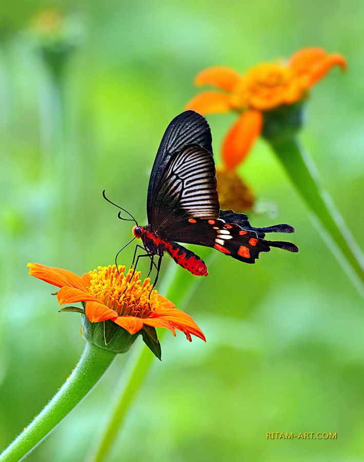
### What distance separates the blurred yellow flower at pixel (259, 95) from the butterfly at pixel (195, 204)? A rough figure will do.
8 cm

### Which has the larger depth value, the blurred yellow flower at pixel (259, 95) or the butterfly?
The blurred yellow flower

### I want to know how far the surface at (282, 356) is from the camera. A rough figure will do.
40 cm

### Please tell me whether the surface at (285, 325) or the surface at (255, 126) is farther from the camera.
The surface at (285, 325)

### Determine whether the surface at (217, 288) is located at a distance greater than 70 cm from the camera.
No

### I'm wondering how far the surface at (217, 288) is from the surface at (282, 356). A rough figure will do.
5 cm

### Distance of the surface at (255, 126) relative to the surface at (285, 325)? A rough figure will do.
12 cm

